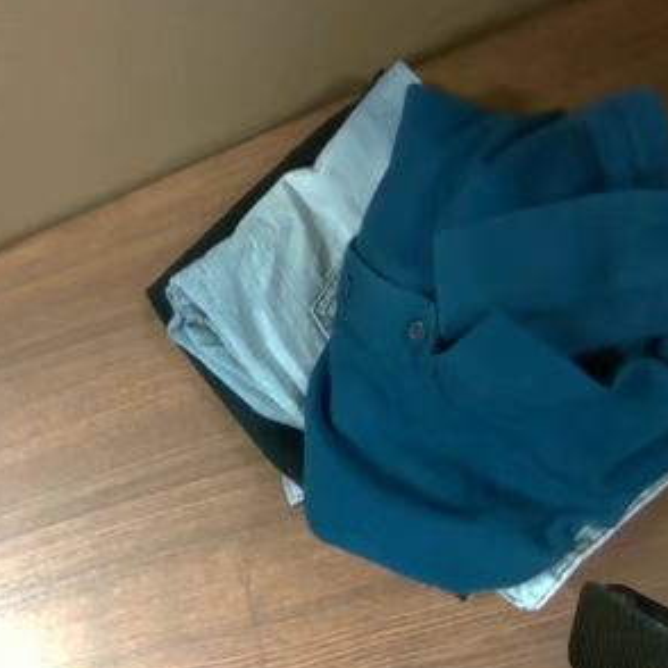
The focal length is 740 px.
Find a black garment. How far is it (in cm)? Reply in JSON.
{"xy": [278, 437], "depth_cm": 44.9}
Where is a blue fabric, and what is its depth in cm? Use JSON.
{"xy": [582, 303], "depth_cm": 32.5}
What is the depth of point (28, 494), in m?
0.531
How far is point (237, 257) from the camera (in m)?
0.463
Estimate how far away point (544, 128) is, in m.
0.350
